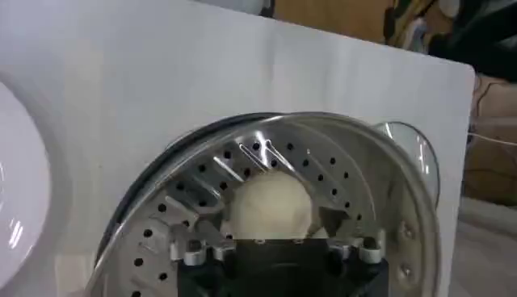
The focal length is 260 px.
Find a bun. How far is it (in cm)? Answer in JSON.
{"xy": [271, 209], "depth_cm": 20.4}
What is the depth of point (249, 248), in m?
0.126
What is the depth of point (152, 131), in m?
0.342
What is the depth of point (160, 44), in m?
0.335
